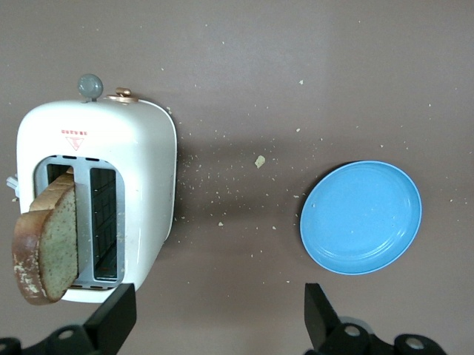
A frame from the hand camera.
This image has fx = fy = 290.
The depth of the bread slice is 0.242 metres.
The depth of the toaster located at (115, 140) is 0.272 metres.
The depth of the blue plate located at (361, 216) is 0.476 metres.
To point right at the toaster, the image-frame shift for the gripper is up.
To line the gripper up with the bread slice, it should move 0.155 metres left and 0.003 metres up.
